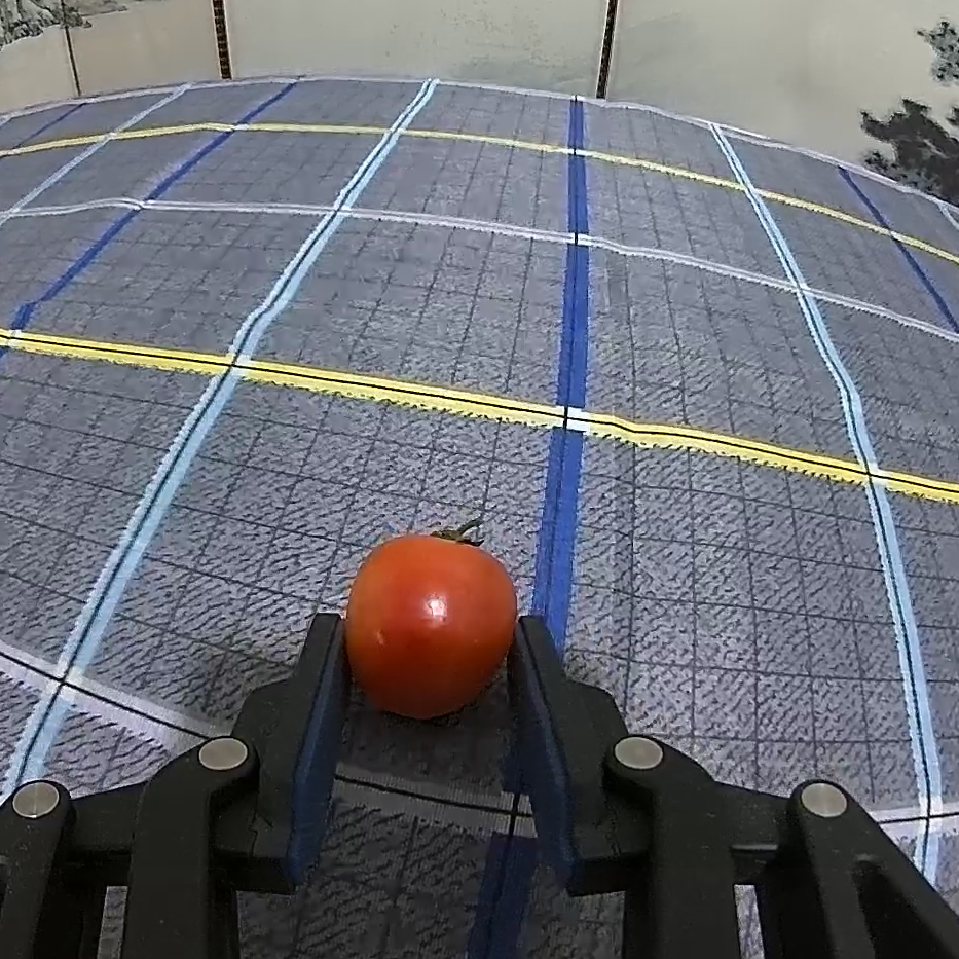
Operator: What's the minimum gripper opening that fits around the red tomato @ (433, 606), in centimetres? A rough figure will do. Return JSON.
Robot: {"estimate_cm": 3}
